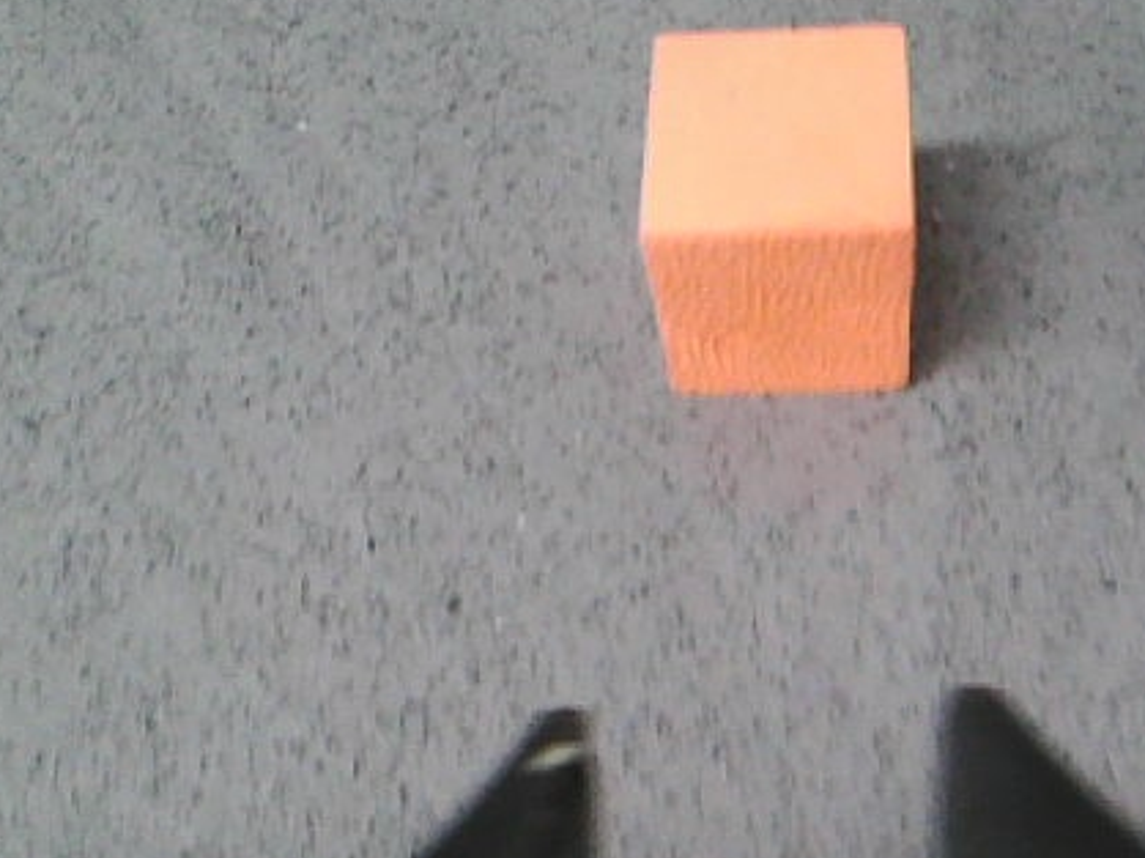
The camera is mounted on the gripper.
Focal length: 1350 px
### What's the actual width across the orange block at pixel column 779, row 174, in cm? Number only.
5.8

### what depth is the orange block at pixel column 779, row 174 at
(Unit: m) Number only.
0.295

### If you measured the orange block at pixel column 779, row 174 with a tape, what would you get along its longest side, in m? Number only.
0.085

